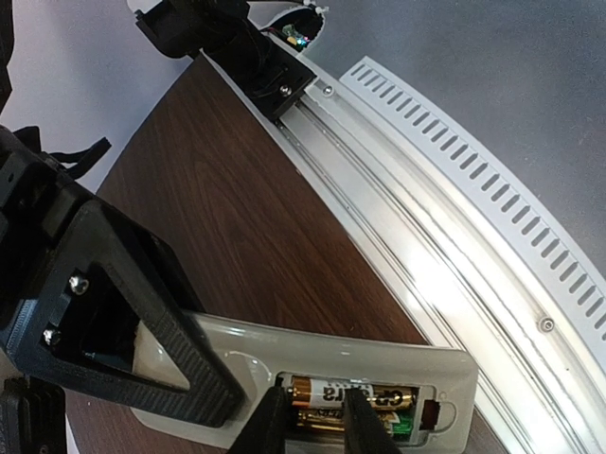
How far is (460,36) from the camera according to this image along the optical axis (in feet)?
0.774

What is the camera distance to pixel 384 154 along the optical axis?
0.832ft

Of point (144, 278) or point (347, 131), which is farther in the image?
point (347, 131)

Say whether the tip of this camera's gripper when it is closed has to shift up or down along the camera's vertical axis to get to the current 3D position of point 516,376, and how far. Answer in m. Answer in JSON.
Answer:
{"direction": "down", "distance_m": 0.044}

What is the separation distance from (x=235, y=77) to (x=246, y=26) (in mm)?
69

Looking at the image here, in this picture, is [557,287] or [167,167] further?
[167,167]

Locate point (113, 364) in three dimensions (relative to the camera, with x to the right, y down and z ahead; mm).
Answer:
(-82, 53, 107)

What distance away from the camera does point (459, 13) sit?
9.42 inches

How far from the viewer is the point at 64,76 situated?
0.360 m

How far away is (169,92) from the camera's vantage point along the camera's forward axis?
44.9 centimetres

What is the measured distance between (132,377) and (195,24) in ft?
0.934

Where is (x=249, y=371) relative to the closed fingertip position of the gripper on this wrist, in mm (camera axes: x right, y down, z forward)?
(-21, -9, 4)

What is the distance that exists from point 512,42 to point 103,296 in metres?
0.342

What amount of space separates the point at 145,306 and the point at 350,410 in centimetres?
6.7

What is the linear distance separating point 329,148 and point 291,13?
0.230 meters

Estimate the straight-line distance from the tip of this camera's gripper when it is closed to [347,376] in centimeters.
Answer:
1.4

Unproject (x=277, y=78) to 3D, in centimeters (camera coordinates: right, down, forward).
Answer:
(-3.6, -17.3, 31.6)

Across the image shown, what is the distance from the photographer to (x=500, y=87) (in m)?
0.213

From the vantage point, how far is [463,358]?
9.8 centimetres

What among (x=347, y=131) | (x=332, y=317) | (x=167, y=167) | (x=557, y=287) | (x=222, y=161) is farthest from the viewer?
(x=167, y=167)

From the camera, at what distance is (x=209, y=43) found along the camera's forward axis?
0.269m

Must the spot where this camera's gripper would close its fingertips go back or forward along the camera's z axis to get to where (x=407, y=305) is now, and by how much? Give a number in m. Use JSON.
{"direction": "forward", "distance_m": 0.130}

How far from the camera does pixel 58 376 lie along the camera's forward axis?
0.243 feet

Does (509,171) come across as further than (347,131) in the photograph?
No

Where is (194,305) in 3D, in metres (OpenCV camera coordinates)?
(-0.047, 0.028, 0.122)

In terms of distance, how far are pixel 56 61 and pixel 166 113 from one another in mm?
216

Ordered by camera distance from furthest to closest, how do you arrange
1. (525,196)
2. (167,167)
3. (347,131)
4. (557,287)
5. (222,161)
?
(167,167)
(222,161)
(347,131)
(525,196)
(557,287)
